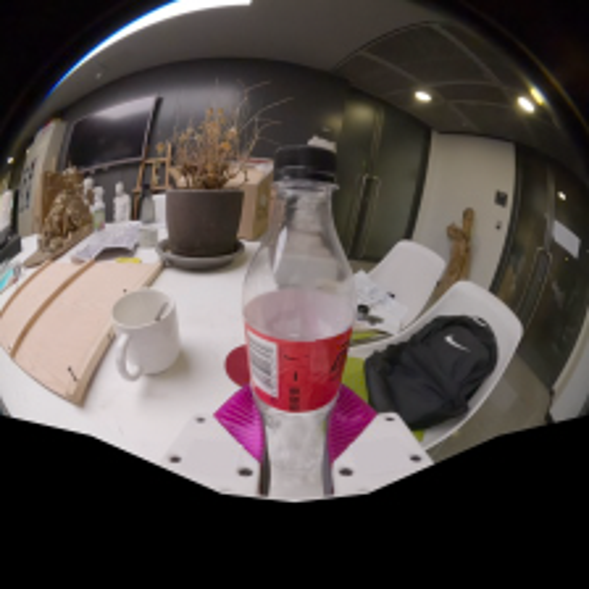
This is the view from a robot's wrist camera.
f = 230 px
Would you say the red label at column 298, row 348 sits under 5 inches away from the camera?

Yes

What is the distance between the camera and the white cup at column 148, row 329? Report lengths in inches. Digits only.

8.2

What is the distance between the camera and the white chair at column 490, row 322? Report lengths in inches. Digits only.

21.7

what depth is the white tabletop at column 185, row 356 at
Report lengths in inches. Digits only.

11.5

